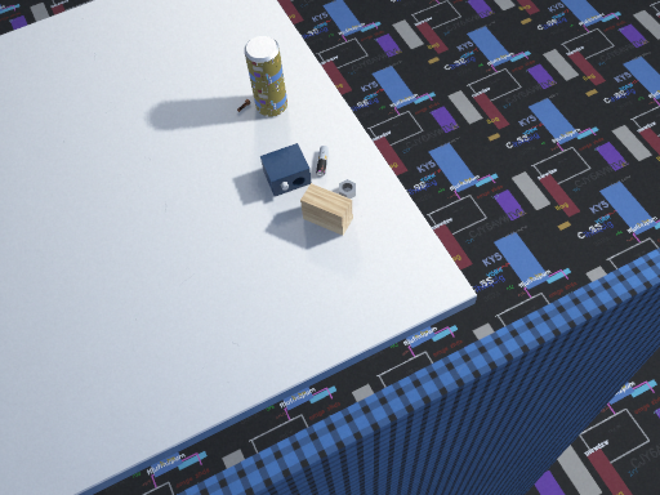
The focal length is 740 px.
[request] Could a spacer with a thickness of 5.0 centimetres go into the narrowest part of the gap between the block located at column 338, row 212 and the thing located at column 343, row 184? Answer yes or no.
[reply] No.
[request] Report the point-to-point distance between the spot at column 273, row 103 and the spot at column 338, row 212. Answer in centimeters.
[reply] 24.2 centimetres.
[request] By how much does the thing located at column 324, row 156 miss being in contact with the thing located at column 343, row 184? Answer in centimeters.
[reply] 3.1 centimetres.
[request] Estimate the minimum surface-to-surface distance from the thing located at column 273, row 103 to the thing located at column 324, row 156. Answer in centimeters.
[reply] 9.8 centimetres.
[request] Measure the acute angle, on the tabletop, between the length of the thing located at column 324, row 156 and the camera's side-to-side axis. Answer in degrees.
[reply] 83°.
